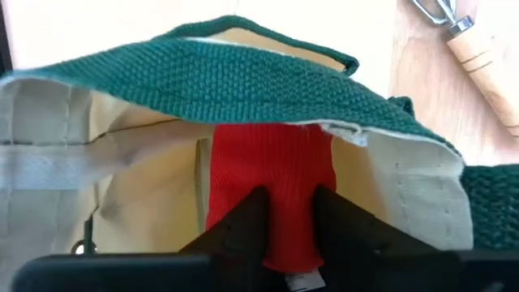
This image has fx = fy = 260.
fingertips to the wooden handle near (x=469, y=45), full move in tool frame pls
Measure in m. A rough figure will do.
0.11 m to the right, 0.06 m up, 0.07 m forward

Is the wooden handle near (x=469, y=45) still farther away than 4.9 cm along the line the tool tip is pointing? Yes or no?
yes

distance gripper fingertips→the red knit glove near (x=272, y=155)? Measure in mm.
22 mm

